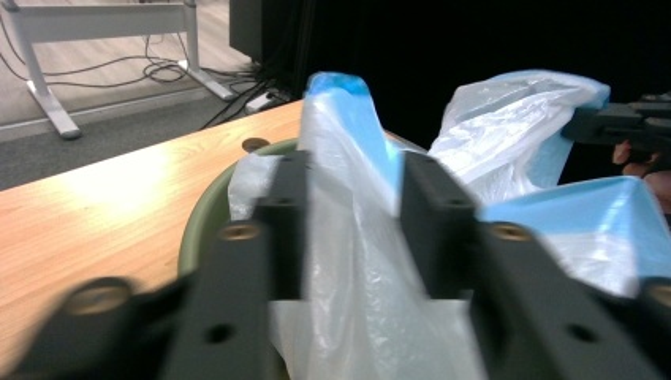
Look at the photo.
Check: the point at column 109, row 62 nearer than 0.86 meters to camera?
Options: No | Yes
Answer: No
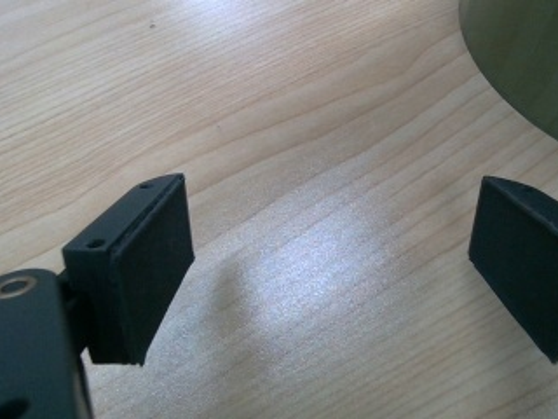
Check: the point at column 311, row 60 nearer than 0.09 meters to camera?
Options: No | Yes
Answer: No
